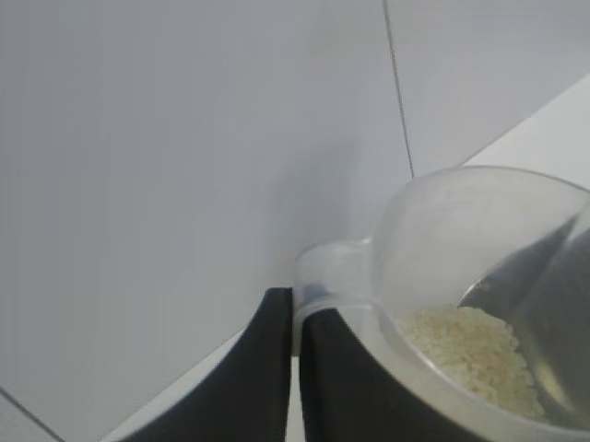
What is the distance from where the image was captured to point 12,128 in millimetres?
262

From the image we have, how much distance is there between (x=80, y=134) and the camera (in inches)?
11.15

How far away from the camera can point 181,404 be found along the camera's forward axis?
0.070 m

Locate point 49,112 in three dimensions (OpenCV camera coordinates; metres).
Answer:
(-0.140, -0.054, 0.268)

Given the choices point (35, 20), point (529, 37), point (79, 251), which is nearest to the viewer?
point (35, 20)

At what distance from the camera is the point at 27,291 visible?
334 millimetres

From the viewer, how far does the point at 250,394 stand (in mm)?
73

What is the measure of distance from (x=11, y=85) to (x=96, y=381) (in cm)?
25.1

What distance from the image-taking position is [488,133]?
1.816 feet

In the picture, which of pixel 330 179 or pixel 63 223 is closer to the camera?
pixel 63 223

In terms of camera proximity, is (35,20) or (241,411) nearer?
(241,411)

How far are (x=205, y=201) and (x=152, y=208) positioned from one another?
0.139 ft

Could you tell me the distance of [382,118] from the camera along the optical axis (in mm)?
439

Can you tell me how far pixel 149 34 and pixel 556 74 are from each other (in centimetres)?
49.7

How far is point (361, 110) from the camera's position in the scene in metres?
0.419

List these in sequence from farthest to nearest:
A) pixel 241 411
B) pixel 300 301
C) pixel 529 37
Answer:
pixel 529 37 → pixel 300 301 → pixel 241 411

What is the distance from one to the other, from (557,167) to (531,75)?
0.121 meters

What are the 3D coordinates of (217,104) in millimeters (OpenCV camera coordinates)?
(-57, -71, 324)

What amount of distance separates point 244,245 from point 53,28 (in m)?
0.228

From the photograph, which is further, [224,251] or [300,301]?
[224,251]

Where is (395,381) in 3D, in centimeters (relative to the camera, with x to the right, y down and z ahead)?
(1.5, 2.8, 7.8)

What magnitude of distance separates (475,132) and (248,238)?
0.294 m

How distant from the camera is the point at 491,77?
518 millimetres
